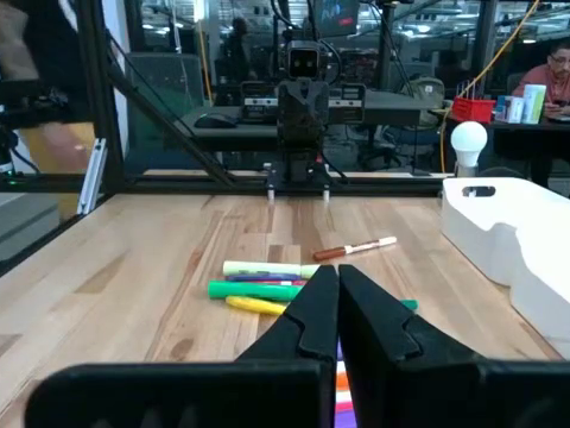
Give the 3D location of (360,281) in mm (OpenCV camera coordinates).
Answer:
(18, 16, 92)

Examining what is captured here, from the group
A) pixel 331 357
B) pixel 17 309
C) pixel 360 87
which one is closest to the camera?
pixel 331 357

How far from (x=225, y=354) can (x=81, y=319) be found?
0.521 feet

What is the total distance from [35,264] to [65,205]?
0.244 meters

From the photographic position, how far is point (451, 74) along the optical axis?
3.176 m

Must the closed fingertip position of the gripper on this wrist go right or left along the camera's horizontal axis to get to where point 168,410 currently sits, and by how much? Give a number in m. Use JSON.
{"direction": "left", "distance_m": 0.027}

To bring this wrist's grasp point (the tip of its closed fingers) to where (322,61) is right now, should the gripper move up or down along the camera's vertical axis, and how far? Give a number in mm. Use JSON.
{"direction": "up", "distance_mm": 247}

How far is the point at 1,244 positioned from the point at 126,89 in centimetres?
32.0

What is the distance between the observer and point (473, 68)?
3142 millimetres

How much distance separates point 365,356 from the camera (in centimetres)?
7.3

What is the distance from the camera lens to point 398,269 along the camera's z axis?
1.584 ft

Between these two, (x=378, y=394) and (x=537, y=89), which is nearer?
(x=378, y=394)

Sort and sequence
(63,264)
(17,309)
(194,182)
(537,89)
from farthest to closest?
(537,89) > (194,182) > (63,264) > (17,309)

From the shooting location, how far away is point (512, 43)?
2965mm

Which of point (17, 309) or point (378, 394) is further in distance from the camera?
point (17, 309)

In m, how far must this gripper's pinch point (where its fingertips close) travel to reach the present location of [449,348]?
0.050

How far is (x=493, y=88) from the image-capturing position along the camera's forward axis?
307.8cm

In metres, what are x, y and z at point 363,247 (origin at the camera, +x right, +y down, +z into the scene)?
(0.111, 0.047, 0.531)

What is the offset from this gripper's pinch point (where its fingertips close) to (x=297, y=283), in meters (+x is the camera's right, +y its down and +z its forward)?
(-0.001, 0.061, 0.331)

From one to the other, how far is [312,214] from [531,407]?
627mm

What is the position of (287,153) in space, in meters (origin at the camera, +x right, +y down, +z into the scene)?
(0.007, -0.114, 0.734)

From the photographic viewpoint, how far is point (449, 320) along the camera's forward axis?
383 mm

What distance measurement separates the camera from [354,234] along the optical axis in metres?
0.581

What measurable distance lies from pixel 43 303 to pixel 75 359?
112mm

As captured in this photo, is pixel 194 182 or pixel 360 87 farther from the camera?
pixel 194 182

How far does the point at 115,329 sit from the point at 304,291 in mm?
344

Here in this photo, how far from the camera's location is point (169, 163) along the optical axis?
2.798 feet
